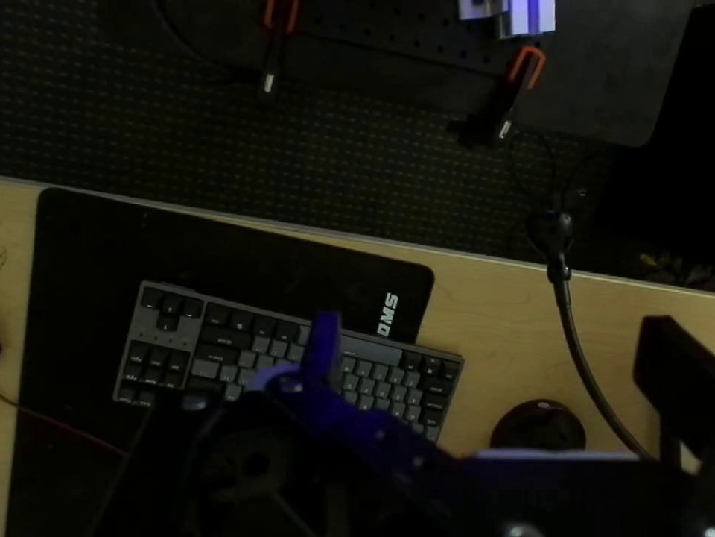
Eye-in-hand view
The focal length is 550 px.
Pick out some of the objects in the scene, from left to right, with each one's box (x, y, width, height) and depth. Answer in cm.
- black desk mat: [6, 189, 427, 348], 54.1 cm
- black desk mat: [98, 0, 595, 146], 62.9 cm
- gray black keyboard: [114, 282, 349, 160], 55.9 cm
- black round object: [490, 399, 96, 51], 66.7 cm

